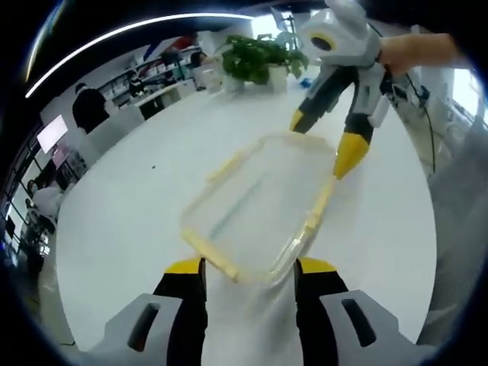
how far apart the potted plant at [255, 57] and the white tabletop at [130, 206]
Give it in cm. Leave out the unit.
62
how far apart pixel [117, 185] and pixel [164, 58]
Give it in cm. Leave out the unit.
432
how far apart pixel [226, 306] and pixel [144, 243]
Give it in cm. Leave out the unit.
16
how far apart pixel [187, 53] and pixel [130, 192]
Give it in cm. Leave out the unit.
513
